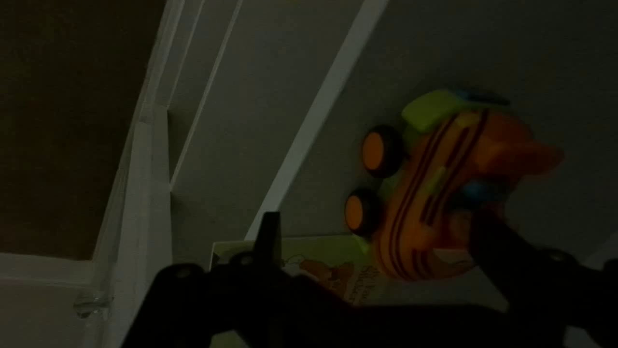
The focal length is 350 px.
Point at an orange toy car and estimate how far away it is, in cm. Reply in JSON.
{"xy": [466, 150], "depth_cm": 17.1}
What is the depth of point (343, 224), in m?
0.234
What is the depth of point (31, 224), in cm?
87.5
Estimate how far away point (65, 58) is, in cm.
70.0
